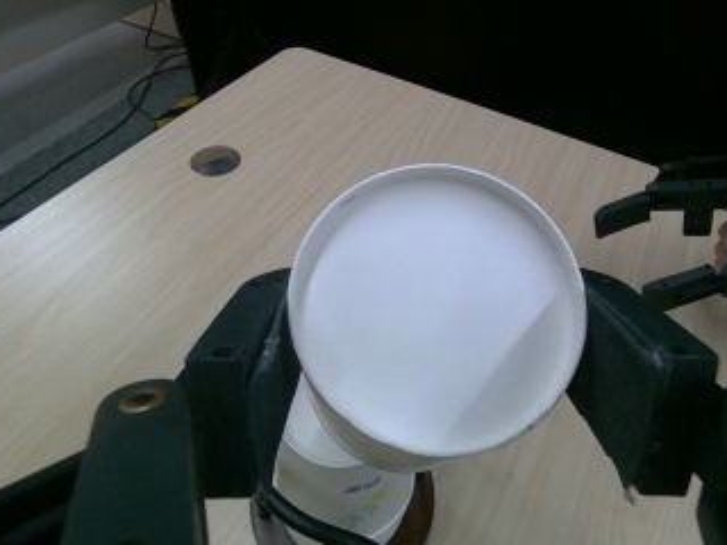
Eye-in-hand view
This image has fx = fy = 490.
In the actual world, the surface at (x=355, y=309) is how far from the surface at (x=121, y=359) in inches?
12.5 in

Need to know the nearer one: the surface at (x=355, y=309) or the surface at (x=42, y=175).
the surface at (x=355, y=309)

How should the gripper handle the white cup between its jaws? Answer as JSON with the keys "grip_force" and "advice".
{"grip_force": "light", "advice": "Hold it gently from both sides so the thin wall is not crushed, and keep it steady while moving it."}

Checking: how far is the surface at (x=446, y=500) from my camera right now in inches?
11.6 in

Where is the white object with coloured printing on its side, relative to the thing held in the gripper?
It is underneath the white cup held between the gripper's jaws.

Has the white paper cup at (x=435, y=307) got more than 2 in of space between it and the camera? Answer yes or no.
yes

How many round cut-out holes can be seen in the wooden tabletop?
Just one

